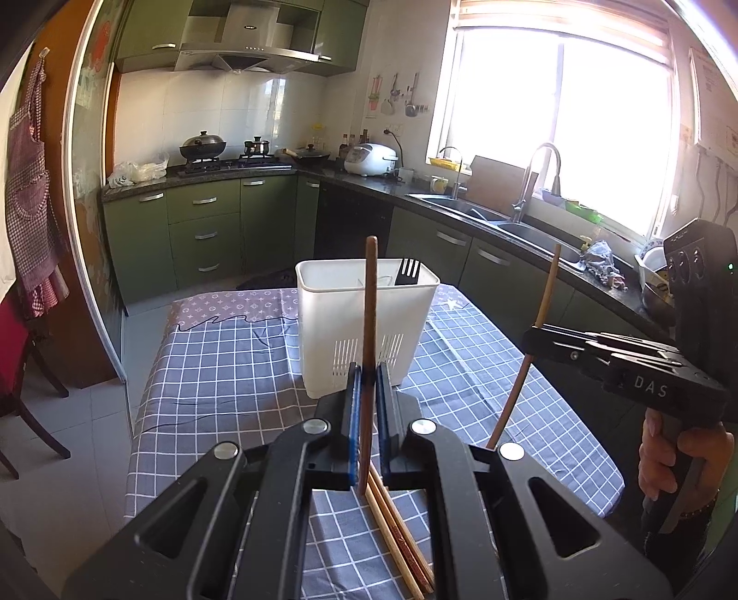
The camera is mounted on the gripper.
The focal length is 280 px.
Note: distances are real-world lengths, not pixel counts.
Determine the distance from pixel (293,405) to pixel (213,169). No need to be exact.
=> 1.70 meters.
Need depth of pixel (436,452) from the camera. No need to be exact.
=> 0.07 meters.
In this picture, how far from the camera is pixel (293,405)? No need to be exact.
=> 0.32 meters.
